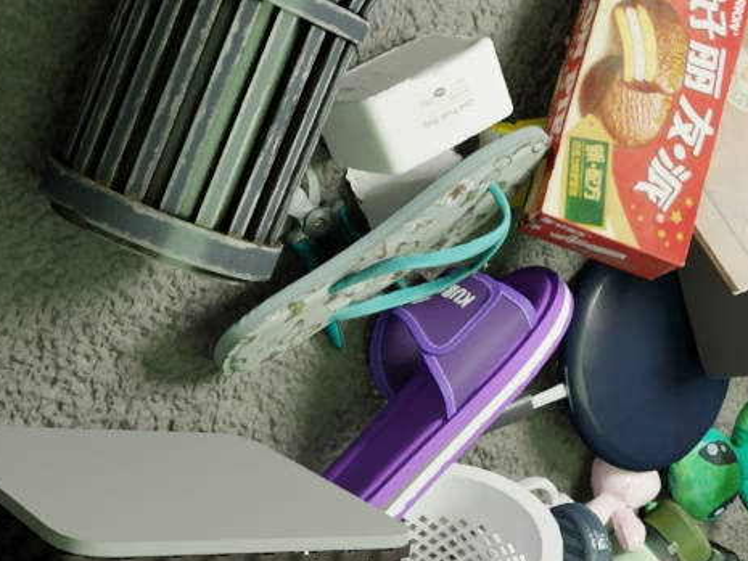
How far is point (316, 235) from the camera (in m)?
1.010
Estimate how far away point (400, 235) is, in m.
0.962
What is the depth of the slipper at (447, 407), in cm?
103.4
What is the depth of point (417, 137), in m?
0.944
